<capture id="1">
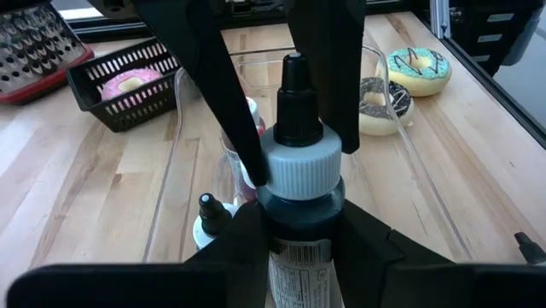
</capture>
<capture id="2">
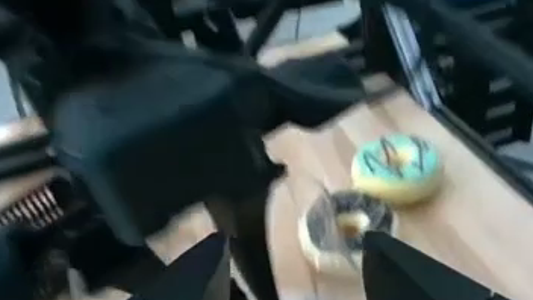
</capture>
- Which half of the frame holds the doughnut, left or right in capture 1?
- Right
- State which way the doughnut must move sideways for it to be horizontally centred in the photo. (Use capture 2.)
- Left
